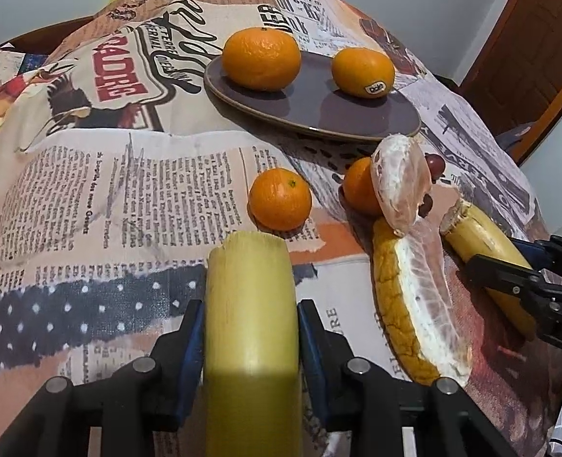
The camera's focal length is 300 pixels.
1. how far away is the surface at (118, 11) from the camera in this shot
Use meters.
Looks like 0.37 meters.
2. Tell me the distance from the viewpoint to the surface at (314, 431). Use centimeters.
The camera is 10 centimeters from the surface at (314, 431).
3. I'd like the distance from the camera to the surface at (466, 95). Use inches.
I'd say 72 inches.
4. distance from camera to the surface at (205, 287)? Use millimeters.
I'd say 128 millimeters.
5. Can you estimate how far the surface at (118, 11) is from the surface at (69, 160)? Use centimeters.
About 44 centimeters apart.
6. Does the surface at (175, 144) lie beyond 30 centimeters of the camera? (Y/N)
N
